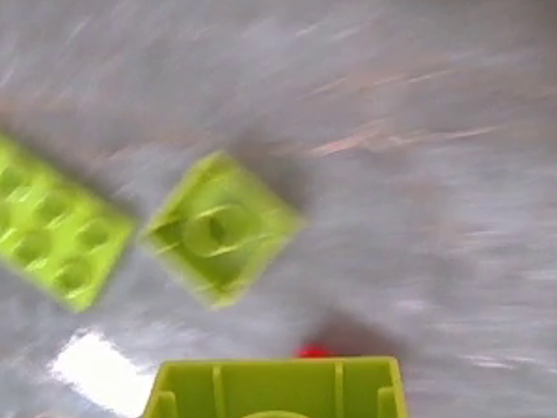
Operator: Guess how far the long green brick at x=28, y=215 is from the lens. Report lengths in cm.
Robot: 22.8
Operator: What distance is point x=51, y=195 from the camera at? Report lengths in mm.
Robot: 224
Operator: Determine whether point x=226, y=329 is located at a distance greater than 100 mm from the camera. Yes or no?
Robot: yes
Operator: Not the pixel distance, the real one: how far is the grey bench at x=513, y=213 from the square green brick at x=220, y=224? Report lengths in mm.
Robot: 86
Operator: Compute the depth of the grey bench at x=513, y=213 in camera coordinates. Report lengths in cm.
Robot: 21.4
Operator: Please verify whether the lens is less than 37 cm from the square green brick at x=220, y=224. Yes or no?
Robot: yes
